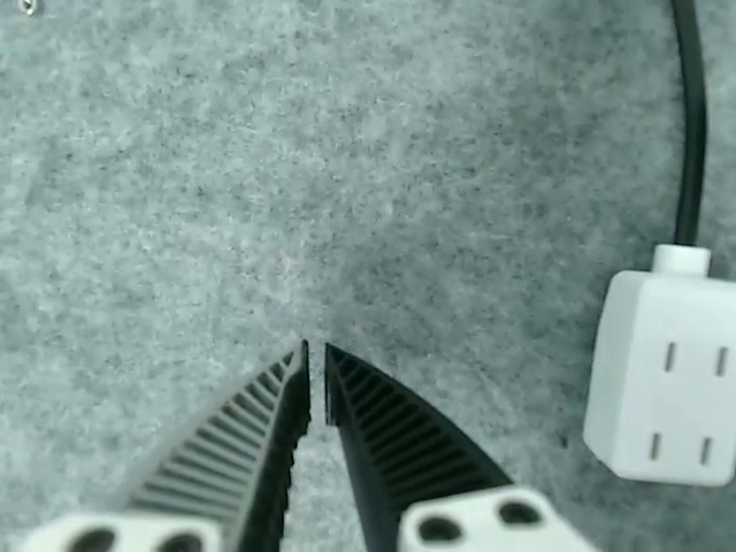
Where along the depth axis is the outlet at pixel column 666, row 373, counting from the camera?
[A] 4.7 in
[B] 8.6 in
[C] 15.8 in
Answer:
[A]
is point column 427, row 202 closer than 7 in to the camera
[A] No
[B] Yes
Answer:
[B]
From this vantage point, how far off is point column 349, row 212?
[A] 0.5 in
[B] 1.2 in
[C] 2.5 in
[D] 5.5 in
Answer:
[D]
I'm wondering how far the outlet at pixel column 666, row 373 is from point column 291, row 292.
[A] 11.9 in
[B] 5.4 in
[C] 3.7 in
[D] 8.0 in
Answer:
[C]
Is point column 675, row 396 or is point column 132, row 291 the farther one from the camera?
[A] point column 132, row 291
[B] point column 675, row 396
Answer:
[A]
